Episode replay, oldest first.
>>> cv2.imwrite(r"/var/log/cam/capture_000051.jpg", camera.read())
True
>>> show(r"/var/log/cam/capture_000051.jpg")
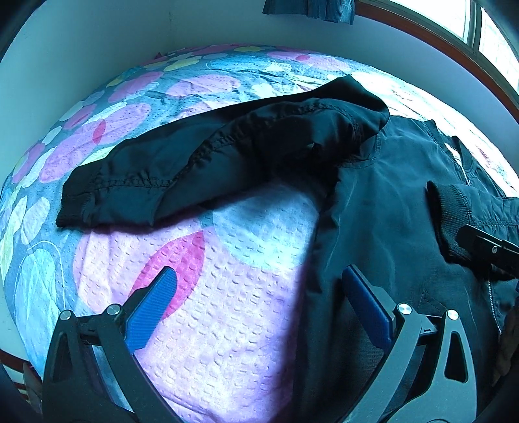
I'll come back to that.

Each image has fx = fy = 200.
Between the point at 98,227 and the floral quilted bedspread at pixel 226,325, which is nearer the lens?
The floral quilted bedspread at pixel 226,325

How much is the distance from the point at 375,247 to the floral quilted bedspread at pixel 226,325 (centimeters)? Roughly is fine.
11 cm

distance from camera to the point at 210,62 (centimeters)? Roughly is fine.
40 cm

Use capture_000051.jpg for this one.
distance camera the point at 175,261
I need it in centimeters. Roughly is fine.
12 cm

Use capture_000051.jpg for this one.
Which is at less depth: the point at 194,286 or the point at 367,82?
The point at 194,286

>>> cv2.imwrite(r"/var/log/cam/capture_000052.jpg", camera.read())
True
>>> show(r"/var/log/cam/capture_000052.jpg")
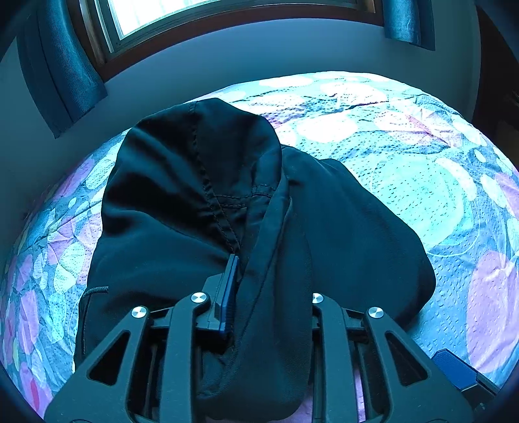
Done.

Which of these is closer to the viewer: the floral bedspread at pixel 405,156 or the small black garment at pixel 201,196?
The small black garment

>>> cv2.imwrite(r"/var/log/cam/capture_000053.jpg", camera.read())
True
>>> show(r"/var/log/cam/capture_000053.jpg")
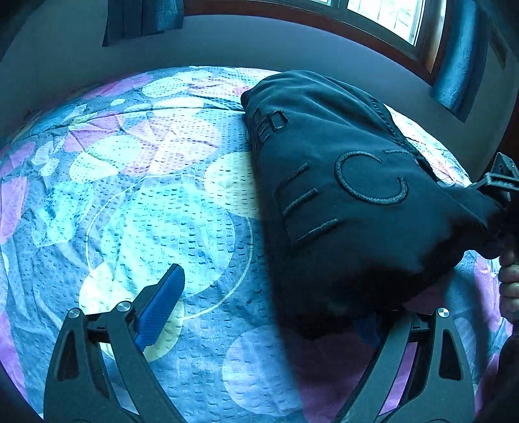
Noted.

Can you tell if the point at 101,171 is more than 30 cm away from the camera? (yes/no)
No

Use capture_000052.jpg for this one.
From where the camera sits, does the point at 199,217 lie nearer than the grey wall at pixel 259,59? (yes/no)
Yes

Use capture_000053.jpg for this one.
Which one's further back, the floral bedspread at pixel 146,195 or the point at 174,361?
The floral bedspread at pixel 146,195

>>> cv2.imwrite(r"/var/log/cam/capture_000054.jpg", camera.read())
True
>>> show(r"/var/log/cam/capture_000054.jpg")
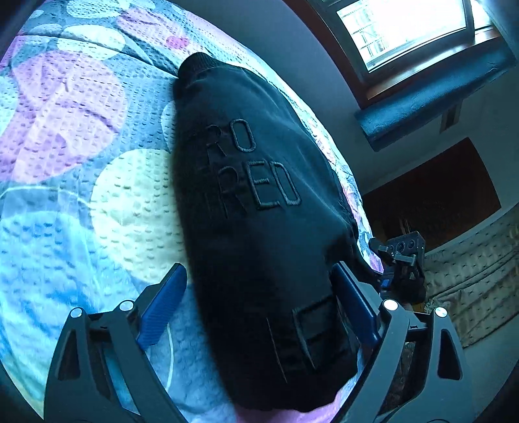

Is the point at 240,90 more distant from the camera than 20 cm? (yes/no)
No

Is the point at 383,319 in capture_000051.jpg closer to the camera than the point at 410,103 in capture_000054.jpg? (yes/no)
Yes

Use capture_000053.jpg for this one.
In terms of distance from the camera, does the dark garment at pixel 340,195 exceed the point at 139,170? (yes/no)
No

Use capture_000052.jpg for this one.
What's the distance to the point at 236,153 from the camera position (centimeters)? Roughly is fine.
17 cm

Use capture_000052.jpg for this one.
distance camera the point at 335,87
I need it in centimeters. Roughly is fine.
37 cm

